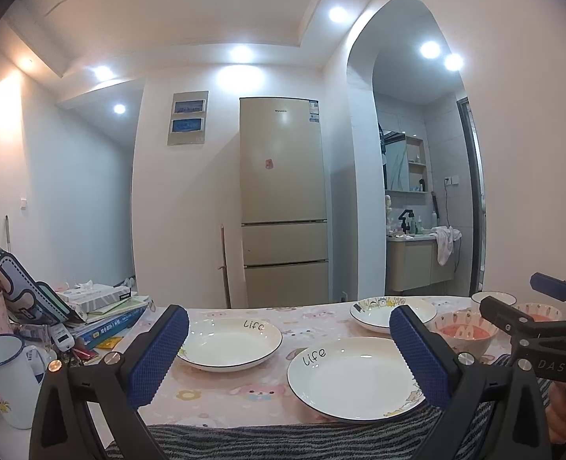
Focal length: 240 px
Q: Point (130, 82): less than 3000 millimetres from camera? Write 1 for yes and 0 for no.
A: 1
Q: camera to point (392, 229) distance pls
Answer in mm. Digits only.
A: 2053
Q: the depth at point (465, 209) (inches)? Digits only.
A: 70.9
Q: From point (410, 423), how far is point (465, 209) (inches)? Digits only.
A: 91.1
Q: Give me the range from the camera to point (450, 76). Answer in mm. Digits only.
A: 1530
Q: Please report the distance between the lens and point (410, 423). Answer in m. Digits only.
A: 0.159
